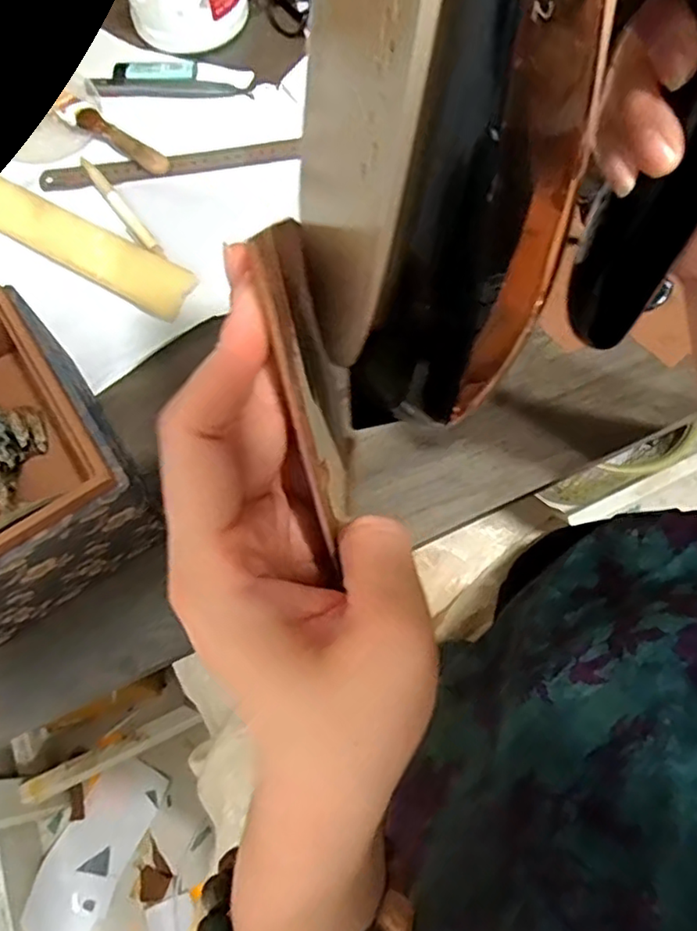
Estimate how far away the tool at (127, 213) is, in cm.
52.7
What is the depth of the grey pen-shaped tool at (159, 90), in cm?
58.9
